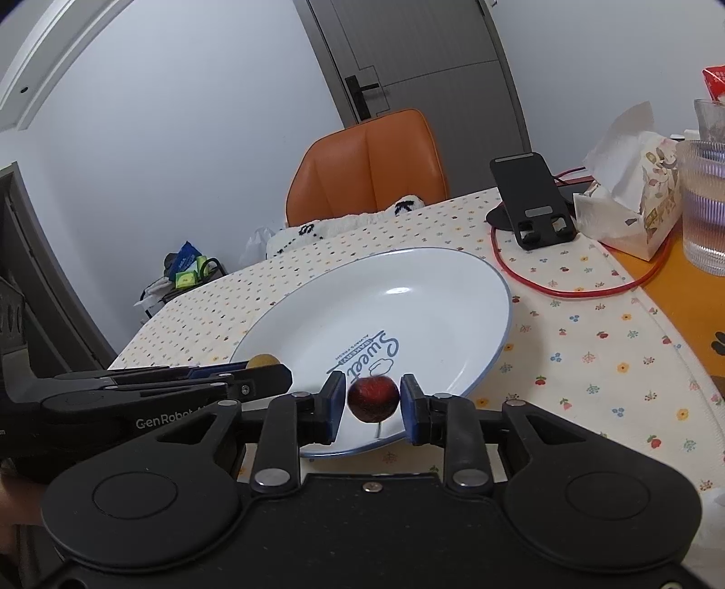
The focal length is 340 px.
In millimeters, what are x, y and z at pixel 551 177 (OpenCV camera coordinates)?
(191, -130, 310)

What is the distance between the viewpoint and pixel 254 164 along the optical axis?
64.31 inches

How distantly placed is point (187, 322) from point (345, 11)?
160.4 cm

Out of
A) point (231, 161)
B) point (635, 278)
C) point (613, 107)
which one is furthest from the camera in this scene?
point (231, 161)

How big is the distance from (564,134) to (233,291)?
51.68 inches

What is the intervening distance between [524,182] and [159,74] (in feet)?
6.75

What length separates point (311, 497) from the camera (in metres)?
0.05

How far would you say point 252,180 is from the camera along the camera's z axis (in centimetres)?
167.9

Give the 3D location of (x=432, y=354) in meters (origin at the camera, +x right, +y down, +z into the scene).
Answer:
(0.039, 0.037, 0.223)

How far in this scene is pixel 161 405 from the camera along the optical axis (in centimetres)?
10.5

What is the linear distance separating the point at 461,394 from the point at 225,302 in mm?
419

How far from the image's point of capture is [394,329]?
26.1 centimetres

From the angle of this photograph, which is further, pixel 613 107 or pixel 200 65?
pixel 200 65

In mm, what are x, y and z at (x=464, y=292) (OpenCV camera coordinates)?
(67, -5, 241)

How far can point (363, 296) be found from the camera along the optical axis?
30.0cm

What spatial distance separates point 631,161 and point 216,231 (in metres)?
2.02

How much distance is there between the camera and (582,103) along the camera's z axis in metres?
0.85

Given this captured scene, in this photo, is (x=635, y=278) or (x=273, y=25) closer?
(x=635, y=278)

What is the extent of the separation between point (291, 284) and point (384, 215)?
0.35 m

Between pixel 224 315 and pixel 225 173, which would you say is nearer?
pixel 224 315

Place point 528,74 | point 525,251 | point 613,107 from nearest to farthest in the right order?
point 525,251
point 613,107
point 528,74

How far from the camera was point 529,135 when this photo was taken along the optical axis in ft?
4.73

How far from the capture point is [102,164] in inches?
61.83
